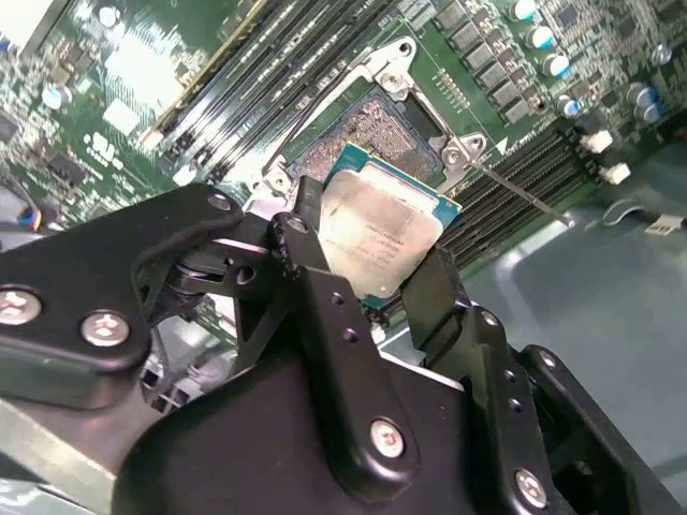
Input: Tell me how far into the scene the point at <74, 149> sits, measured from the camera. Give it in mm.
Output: 206 mm
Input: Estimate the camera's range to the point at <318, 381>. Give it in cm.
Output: 7.2 cm
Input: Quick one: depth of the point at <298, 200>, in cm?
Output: 13.5 cm
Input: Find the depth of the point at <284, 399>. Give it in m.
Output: 0.069 m
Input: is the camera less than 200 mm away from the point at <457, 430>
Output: yes
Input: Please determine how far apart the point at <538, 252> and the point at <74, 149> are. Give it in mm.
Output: 243 mm
